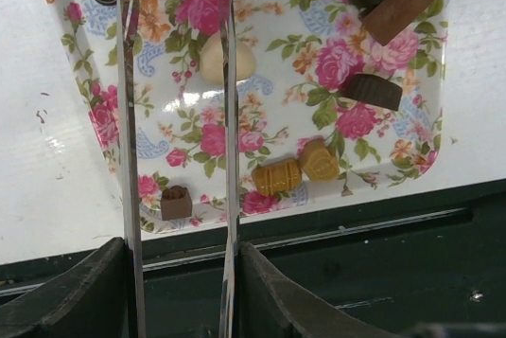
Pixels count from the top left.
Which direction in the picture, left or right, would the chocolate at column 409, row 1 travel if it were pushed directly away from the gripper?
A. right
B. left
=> A
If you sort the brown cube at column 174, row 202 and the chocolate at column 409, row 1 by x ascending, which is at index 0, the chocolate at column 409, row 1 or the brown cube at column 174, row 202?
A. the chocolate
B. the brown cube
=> B
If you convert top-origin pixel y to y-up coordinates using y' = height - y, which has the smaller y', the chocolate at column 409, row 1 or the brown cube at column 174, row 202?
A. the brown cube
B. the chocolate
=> A
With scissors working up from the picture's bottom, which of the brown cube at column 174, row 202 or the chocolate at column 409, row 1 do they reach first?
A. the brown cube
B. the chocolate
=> A
